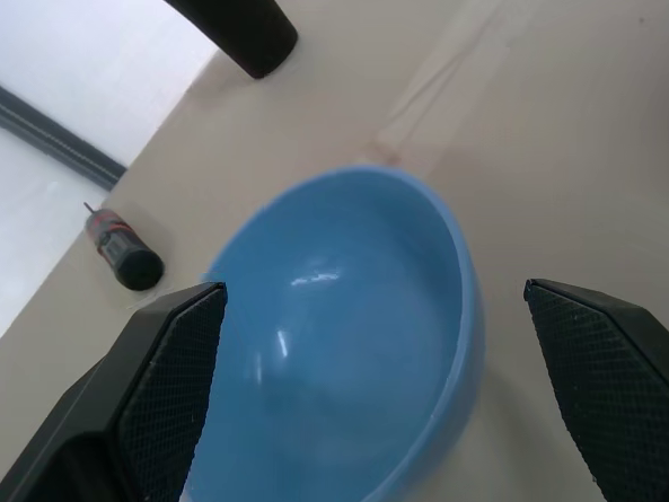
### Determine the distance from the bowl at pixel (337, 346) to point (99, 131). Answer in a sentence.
The straight-line distance between the bowl at pixel (337, 346) and point (99, 131) is 669 mm.

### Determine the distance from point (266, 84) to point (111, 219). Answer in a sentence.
The straight-line distance between point (266, 84) and point (111, 219) is 198 mm.

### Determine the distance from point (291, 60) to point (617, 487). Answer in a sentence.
The straight-line distance between point (291, 60) and point (617, 487) is 428 mm.

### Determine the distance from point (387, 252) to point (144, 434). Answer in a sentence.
The straight-line distance between point (387, 252) and point (144, 434) is 152 mm.

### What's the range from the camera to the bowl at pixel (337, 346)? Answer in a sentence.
The bowl at pixel (337, 346) is at a depth of 210 mm.

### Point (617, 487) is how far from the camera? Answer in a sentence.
Judging by eye, point (617, 487) is 70 mm from the camera.

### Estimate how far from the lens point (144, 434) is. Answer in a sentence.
The estimated depth of point (144, 434) from the camera is 61 mm.

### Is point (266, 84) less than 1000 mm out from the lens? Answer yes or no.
yes

